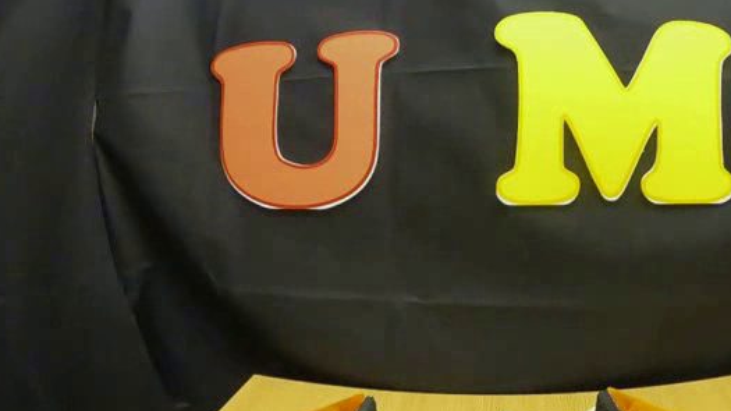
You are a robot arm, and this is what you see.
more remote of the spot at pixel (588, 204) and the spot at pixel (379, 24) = the spot at pixel (379, 24)
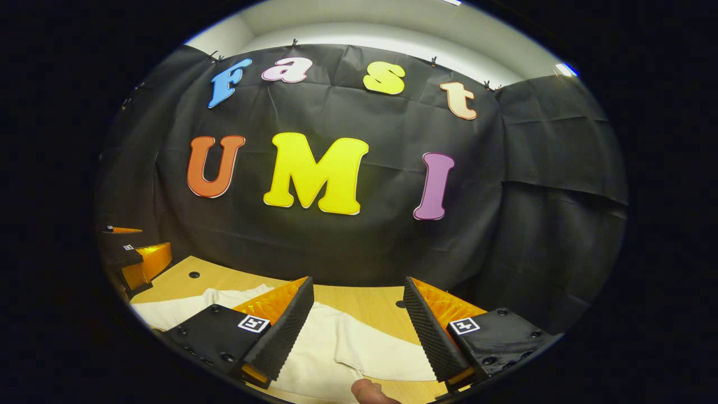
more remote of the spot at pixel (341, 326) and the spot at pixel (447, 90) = the spot at pixel (447, 90)
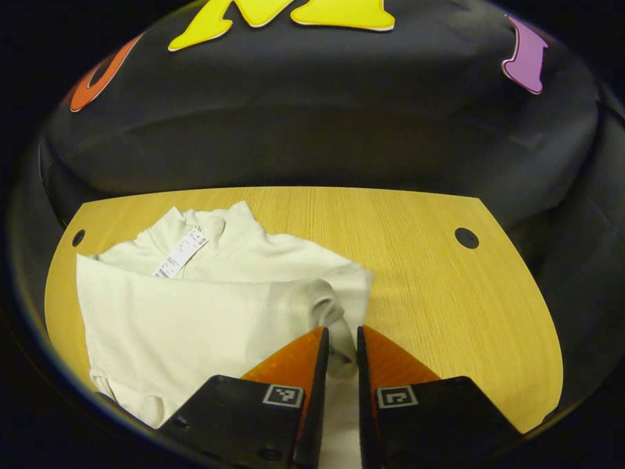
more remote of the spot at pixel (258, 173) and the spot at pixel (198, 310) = the spot at pixel (258, 173)
